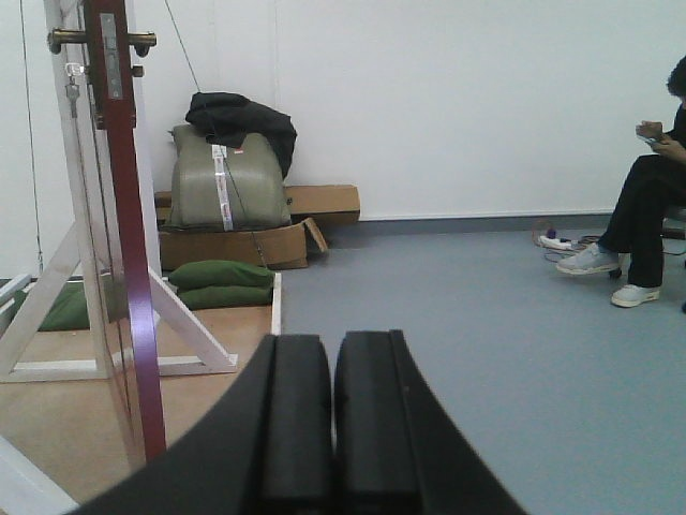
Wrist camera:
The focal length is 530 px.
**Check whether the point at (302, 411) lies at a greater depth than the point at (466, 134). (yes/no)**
no

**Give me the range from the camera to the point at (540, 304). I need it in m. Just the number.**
2.37

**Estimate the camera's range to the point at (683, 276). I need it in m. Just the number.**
2.69

